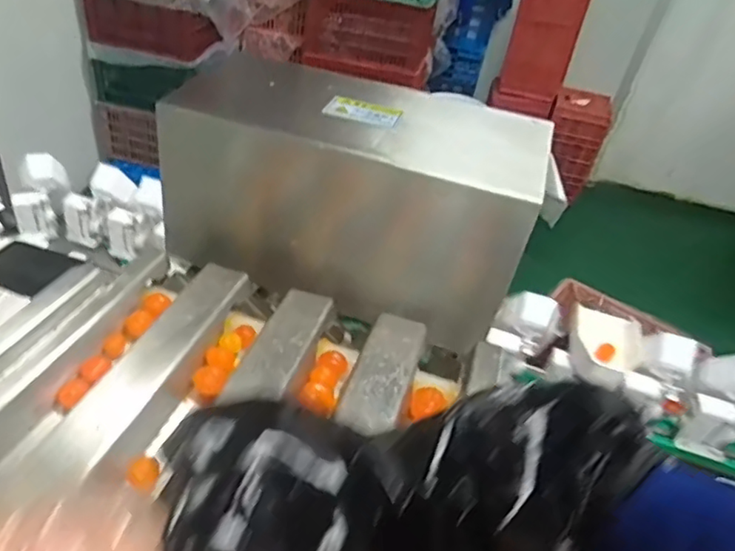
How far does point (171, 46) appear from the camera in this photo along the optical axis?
6.931ft

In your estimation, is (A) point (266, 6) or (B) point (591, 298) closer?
(B) point (591, 298)

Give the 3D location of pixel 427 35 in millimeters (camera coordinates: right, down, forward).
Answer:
(213, -902, 2325)

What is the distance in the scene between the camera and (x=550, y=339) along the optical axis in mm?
956

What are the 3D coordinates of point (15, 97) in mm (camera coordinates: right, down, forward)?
(-1321, -669, 2094)

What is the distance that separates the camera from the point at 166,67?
82.49 inches

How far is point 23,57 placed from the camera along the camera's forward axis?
205.1 cm

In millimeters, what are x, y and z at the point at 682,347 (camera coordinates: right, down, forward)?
(457, 109, 937)

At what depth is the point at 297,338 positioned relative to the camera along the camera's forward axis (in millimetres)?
570

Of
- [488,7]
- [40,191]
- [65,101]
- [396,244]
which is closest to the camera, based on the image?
[396,244]

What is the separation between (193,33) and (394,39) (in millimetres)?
734

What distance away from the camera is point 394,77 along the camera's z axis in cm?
236.0

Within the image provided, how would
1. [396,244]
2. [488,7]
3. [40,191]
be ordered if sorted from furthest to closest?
[488,7] → [40,191] → [396,244]

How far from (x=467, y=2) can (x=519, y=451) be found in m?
2.736

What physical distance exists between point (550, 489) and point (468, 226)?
1.446 feet

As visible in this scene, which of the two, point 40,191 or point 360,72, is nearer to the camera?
point 40,191

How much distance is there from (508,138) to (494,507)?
1.656ft

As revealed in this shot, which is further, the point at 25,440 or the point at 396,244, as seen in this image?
the point at 396,244

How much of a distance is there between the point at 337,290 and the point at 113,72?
1852mm

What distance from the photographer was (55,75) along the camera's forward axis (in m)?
2.131

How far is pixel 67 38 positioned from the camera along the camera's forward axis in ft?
6.829

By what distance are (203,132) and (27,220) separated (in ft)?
1.977

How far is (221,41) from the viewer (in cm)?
219.1
